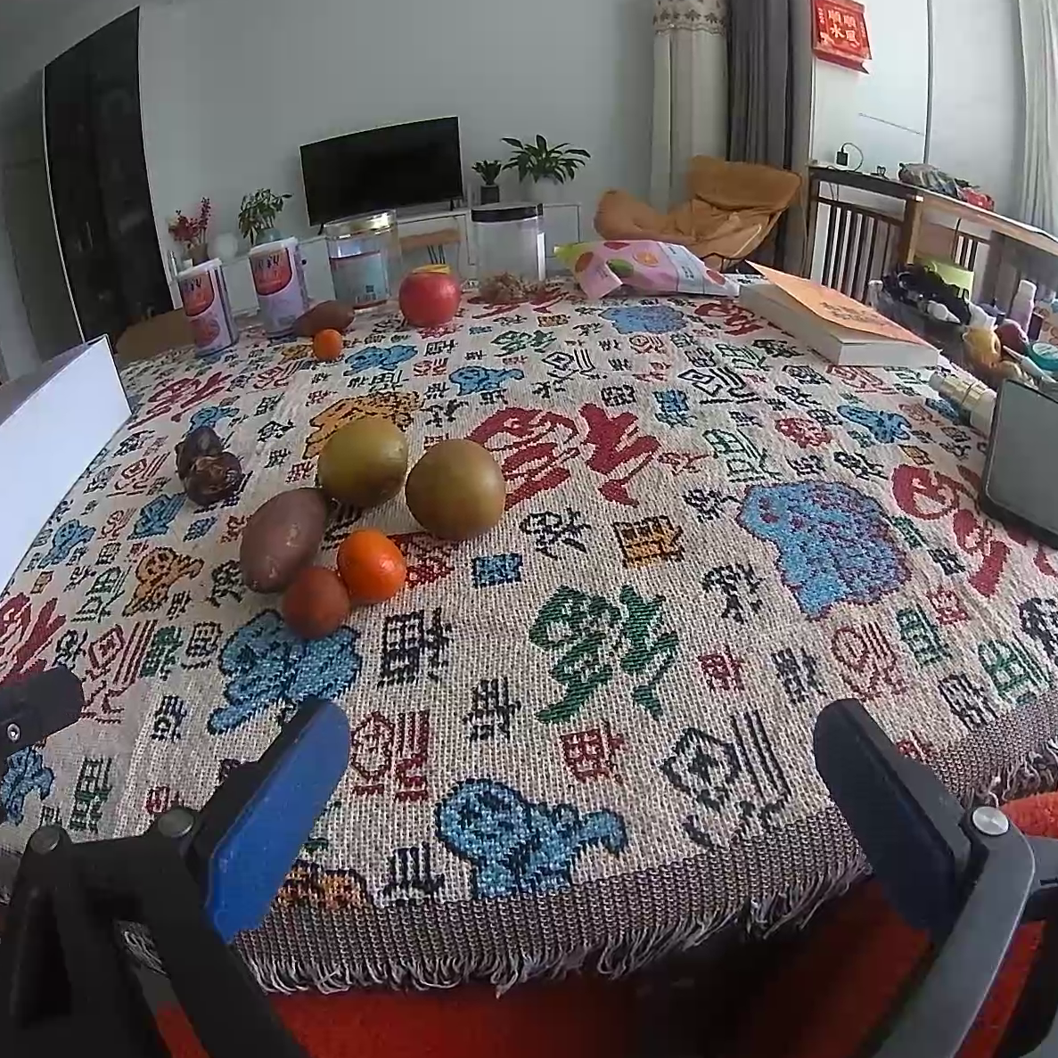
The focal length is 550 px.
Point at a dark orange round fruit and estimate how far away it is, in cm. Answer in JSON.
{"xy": [370, 561], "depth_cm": 22.2}
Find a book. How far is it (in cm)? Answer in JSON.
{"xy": [825, 319], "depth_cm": 44.6}
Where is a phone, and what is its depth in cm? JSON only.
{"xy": [1028, 476], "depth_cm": 27.8}
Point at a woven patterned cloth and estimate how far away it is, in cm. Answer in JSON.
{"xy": [741, 532], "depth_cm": 26.8}
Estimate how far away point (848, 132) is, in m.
1.742
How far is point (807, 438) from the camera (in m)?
0.343
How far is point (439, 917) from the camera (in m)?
0.138
